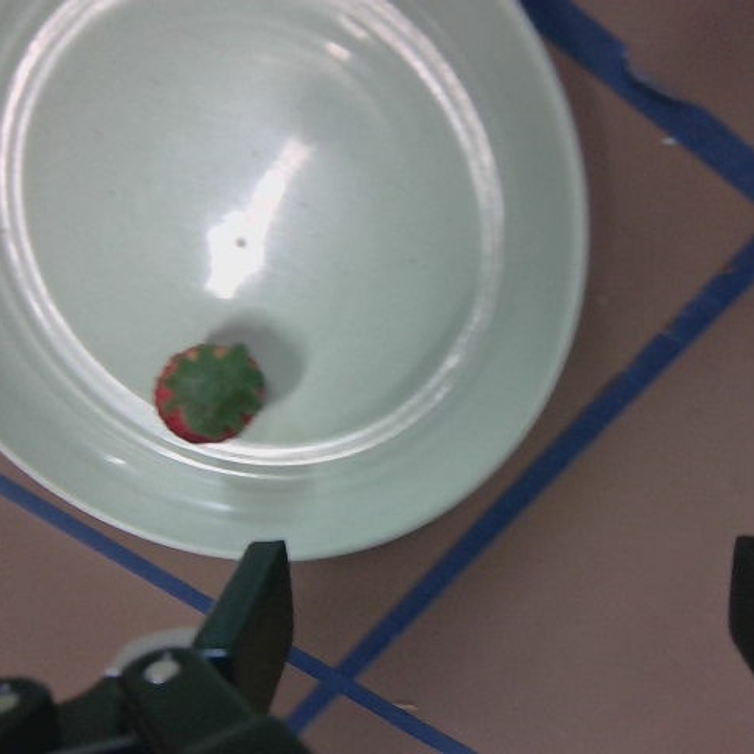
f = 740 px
required lateral move for the plate seen at (329, 184) = left
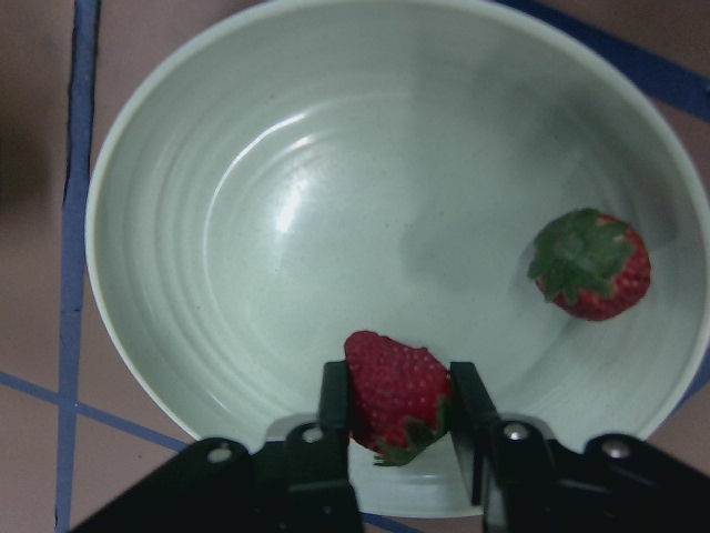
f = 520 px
required lateral move for the plate seen at (331, 169) = left
